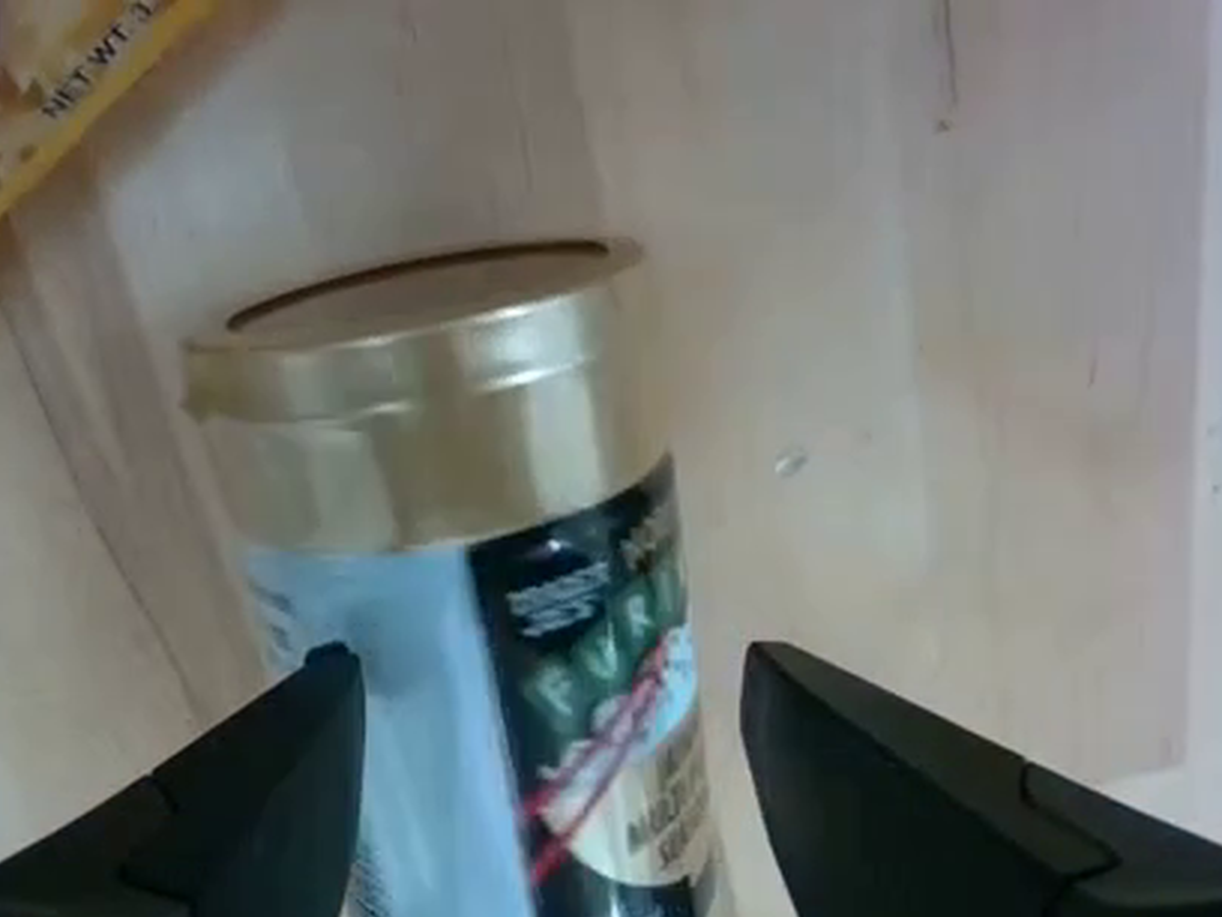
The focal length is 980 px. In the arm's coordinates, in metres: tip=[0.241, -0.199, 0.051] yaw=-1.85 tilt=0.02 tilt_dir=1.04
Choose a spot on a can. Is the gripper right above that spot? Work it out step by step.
Can: at (462, 747)
Going straight down, the gripper lands at: (572, 682)
Offset right in the image ≈ -0.012 m
Offset up in the image ≈ -0.008 m
Image right, in the arm's axes = (cos(yaw), sin(yaw)) = (cos(-1.85), sin(-1.85)) = (-0.276, -0.961)
Image up, in the arm's axes = (-sin(yaw), cos(yaw)) = (0.961, -0.276)
Move = offset right · image right + offset up · image up = -0.012 · (-0.276, -0.961) + (-0.008) · (0.961, -0.276) = (-0.004, 0.014) m
New position = tip + move = (0.241, -0.199) + (-0.004, 0.014) = (0.237, -0.185) m
Distance to move = √((-0.004)² + 0.014²) = 0.015 m
Lined up (within 0.02 m)? 0.015 < 0.02, so yes
